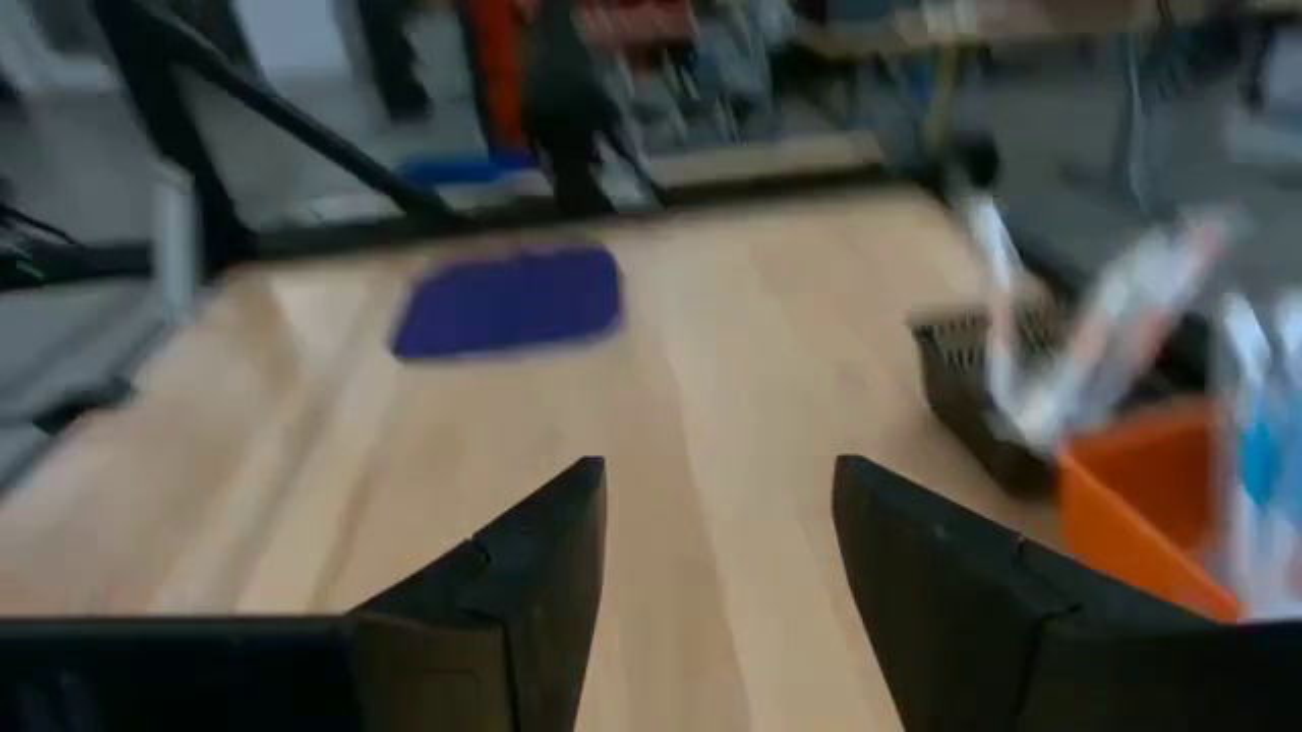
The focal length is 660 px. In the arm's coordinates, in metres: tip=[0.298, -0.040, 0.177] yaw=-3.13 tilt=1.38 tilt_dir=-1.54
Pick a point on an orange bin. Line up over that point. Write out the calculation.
Orange bin: pixel (1113, 501)
Going straight down, the gripper lands: below the picture
Error right in the picture: about 0.161 m
Error up in the picture: about 0.111 m
Picture right, in the arm's axes = (cos(yaw), sin(yaw)) = (cos(-3.13), sin(-3.13)) = (-1.000, -0.012)
Picture up, in the arm's axes = (-sin(yaw), cos(yaw)) = (0.012, -1.000)
Move = error right * picture right + error up * picture up = 0.161 * (-1.000, -0.012) + 0.111 * (0.012, -1.000) = (-0.160, -0.113) m
Goal = tip + move = (0.298, -0.040) + (-0.160, -0.113) = (0.138, -0.153) m
Length of the move = sqrt((-0.160)^2 + (-0.113)^2) = 0.196 m
Already lined up (within 0.02 m)? 0.196 >= 0.02, so no
